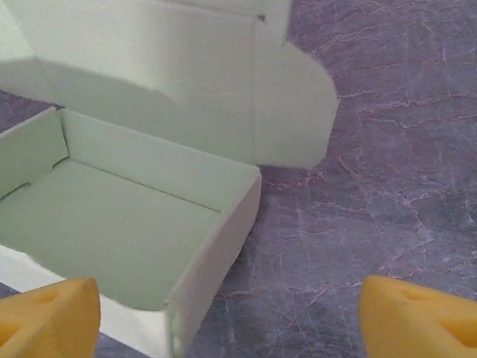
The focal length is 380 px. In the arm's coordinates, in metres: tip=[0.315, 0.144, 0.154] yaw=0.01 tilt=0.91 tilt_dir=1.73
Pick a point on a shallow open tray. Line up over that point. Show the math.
Shallow open tray: at (98, 222)
Where the gripper would land: (275, 315)
Offset right in the image: about -0.106 m
Offset up in the image: about 0.054 m
Image right, in the arm's axes = (cos(yaw), sin(yaw)) = (cos(0.01), sin(0.01)) = (1.000, 0.010)
Image up, in the arm's axes = (-sin(yaw), cos(yaw)) = (-0.010, 1.000)
Move = offset right * image right + offset up * image up = -0.106 * (1.000, 0.010) + 0.054 * (-0.010, 1.000) = (-0.107, 0.053) m
New position = tip + move = (0.315, 0.144) + (-0.107, 0.053) = (0.208, 0.197) m
Distance to move = sqrt((-0.107)^2 + 0.053^2) = 0.119 m
Already lined up (within 0.02 m)? 0.119 >= 0.02, so no
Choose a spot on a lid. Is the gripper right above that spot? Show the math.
Lid: at (155, 27)
Where the gripper would land: (275, 315)
Offset right in the image: about -0.036 m
Offset up in the image: about 0.110 m
Image right, in the arm's axes = (cos(yaw), sin(yaw)) = (cos(0.01), sin(0.01)) = (1.000, 0.010)
Image up, in the arm's axes = (-sin(yaw), cos(yaw)) = (-0.010, 1.000)
Move = offset right * image right + offset up * image up = -0.036 * (1.000, 0.010) + 0.110 * (-0.010, 1.000) = (-0.037, 0.110) m
New position = tip + move = (0.315, 0.144) + (-0.037, 0.110) = (0.278, 0.254) m
Distance to move = sqrt((-0.037)^2 + 0.110^2) = 0.116 m
Lined up (within 0.02 m)? 0.116 >= 0.02, so no
